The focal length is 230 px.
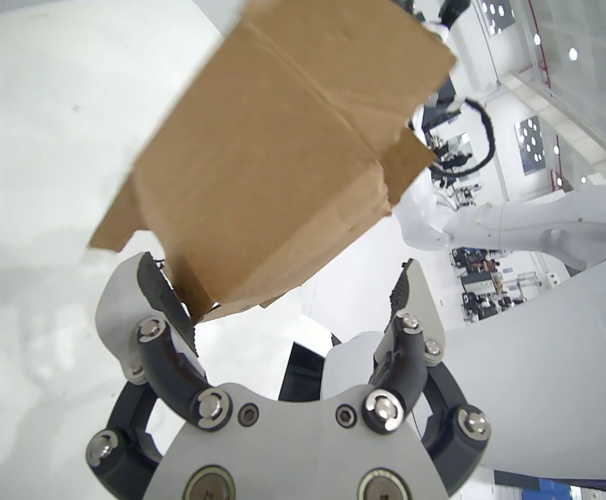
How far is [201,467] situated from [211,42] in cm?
68.4

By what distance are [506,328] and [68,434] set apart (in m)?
0.526

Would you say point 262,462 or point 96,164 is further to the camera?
point 96,164

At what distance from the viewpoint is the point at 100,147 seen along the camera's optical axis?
0.264 m

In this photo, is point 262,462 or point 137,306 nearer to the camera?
point 262,462

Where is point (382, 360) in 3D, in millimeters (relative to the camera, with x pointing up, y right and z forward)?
(-41, 30, 85)

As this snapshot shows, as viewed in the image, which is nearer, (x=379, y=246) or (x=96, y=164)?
(x=96, y=164)

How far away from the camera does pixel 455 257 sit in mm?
5710

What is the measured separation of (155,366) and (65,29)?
0.472 metres

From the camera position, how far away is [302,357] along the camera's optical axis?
803mm

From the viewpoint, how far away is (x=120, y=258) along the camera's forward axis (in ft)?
0.818

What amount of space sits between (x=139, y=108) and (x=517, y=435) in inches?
26.15

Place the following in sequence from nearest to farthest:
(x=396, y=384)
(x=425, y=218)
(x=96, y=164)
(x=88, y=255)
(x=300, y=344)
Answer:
(x=396, y=384) → (x=88, y=255) → (x=96, y=164) → (x=425, y=218) → (x=300, y=344)

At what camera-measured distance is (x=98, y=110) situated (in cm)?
27.3

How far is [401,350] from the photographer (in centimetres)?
7.8

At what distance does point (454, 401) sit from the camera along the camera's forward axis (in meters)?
0.074

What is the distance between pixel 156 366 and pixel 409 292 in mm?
101

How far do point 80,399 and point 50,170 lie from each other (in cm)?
23.5

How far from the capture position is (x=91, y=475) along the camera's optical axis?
17.3 cm

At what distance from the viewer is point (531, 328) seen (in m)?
0.291

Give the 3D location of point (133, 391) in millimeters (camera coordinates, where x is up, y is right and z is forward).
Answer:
(-49, -59, 74)

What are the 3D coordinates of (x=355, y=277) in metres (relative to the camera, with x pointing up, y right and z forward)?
(-0.282, 0.533, 2.334)

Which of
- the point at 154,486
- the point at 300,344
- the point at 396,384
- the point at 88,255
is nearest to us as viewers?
the point at 154,486
